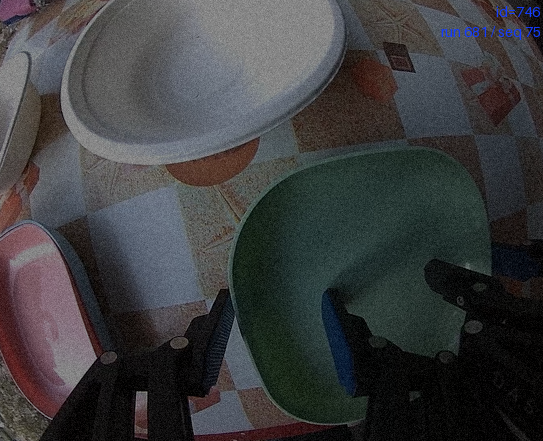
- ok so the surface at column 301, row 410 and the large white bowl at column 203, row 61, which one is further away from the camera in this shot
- The large white bowl at column 203, row 61
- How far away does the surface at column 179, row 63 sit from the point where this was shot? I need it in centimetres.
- 13.1 cm
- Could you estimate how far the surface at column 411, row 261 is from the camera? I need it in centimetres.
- 12.3 cm
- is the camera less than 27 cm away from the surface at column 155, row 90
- Yes
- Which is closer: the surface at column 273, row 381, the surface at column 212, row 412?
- The surface at column 273, row 381
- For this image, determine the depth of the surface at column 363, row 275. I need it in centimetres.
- 12.4 cm
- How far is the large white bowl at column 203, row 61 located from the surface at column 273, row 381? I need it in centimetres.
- 19.9 cm
